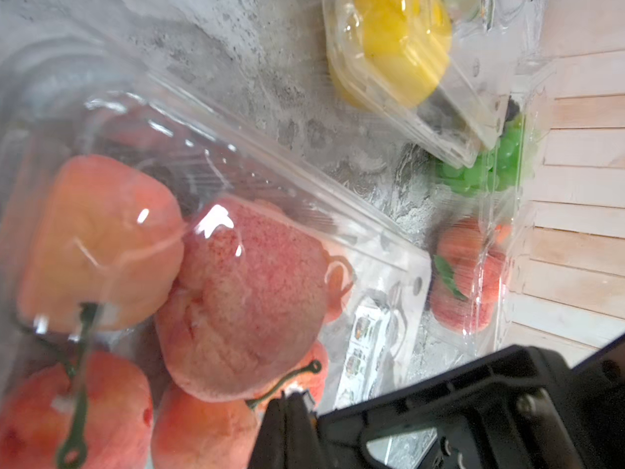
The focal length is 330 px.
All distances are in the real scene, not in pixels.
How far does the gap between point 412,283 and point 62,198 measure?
0.318 meters

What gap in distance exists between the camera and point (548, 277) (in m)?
0.715

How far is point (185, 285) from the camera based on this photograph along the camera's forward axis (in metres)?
0.103

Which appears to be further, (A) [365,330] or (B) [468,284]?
(B) [468,284]

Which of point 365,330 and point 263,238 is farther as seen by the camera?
point 365,330

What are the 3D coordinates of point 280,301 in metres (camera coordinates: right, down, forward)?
(-0.011, 0.021, 0.110)

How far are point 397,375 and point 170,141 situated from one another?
31.9 cm

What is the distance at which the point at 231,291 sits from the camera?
10.4cm

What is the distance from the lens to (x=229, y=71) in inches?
5.55

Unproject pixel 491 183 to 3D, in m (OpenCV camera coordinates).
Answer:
(0.157, -0.042, 0.308)

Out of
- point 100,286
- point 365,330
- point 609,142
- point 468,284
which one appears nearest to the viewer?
point 100,286

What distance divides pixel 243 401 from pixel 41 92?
0.118 m

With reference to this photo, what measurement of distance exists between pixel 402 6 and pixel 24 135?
0.147 metres

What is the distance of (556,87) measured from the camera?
0.675m

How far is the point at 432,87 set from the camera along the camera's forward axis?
161 mm

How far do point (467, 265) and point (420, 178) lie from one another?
0.287ft

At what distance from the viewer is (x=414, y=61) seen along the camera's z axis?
0.487 ft

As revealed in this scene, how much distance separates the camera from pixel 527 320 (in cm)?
74.6

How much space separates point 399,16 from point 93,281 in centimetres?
14.7

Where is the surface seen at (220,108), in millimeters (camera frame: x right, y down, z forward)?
(-41, -52, 142)

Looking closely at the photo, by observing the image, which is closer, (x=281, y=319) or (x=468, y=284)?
(x=281, y=319)

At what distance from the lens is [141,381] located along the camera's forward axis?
0.333 ft

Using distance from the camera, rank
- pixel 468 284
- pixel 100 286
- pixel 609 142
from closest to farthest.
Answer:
pixel 100 286
pixel 468 284
pixel 609 142
